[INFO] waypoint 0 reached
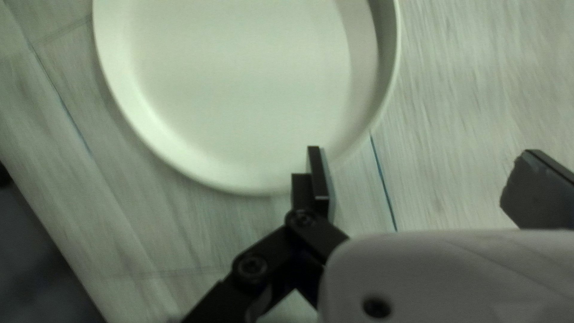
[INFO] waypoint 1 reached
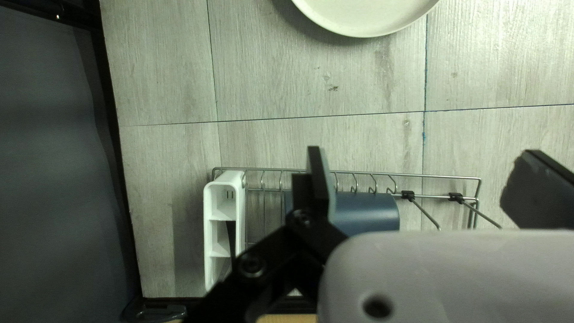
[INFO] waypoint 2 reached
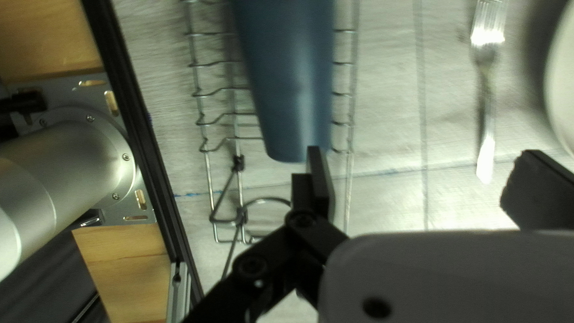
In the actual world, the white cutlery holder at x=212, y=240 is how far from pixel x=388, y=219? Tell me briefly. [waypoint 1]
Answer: Somewhere around 23.4 centimeters.
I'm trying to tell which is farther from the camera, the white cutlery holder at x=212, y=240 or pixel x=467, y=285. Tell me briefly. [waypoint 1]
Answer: Looks like the white cutlery holder at x=212, y=240.
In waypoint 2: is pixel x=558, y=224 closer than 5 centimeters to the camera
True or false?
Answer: False.
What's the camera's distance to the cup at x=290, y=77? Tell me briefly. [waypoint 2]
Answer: The camera is 24.8 centimeters from the cup at x=290, y=77.
